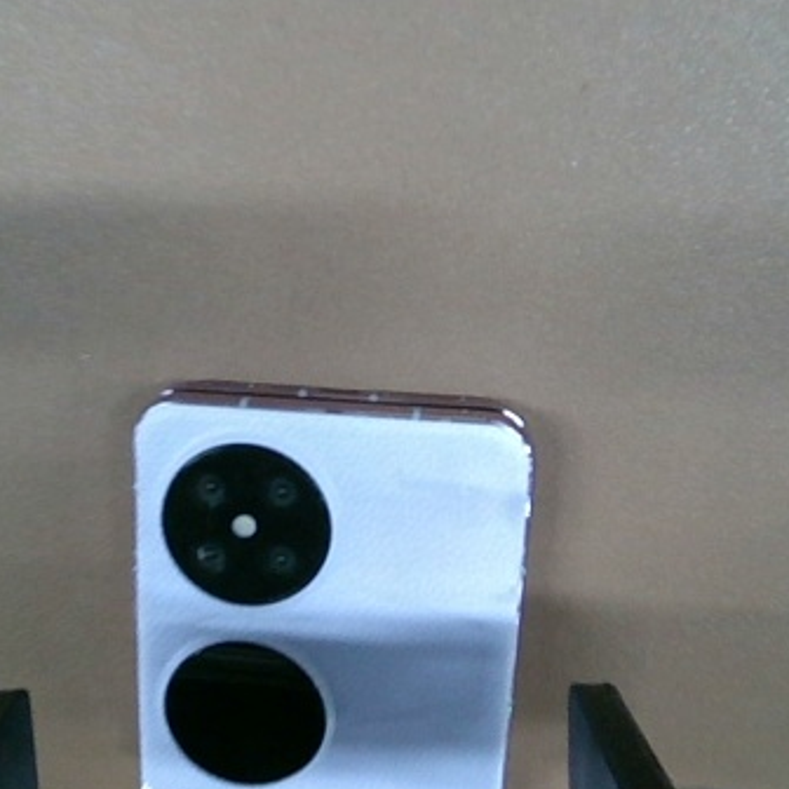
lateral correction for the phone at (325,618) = Right 0.4 centimeters.
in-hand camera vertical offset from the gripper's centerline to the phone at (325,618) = Up 1.5 centimeters.
